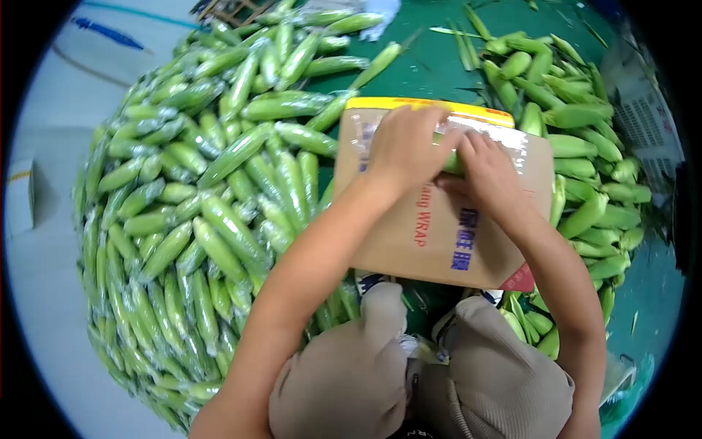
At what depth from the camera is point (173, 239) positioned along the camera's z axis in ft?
1.512

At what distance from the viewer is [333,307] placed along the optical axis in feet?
1.856

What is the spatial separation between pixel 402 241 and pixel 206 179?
19.18 inches

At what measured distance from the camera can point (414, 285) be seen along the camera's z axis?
0.588 m

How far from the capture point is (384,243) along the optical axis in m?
0.400

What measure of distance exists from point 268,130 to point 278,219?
24.1cm

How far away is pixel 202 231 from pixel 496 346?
2.100 feet

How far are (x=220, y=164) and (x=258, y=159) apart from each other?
0.108 meters

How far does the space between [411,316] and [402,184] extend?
0.481 meters

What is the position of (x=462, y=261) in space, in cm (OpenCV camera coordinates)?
(20.3, 7.5, 35.9)

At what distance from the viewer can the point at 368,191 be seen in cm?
26.1

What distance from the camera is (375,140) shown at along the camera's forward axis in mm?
273

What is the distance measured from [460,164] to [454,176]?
2.8 centimetres

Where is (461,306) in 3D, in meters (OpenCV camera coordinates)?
(0.218, 0.168, 0.373)

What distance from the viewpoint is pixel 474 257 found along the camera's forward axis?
354mm

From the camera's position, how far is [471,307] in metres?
0.354

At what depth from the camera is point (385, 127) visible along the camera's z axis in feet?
0.857

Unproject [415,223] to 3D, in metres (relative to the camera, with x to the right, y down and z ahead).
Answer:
(0.116, 0.007, 0.380)
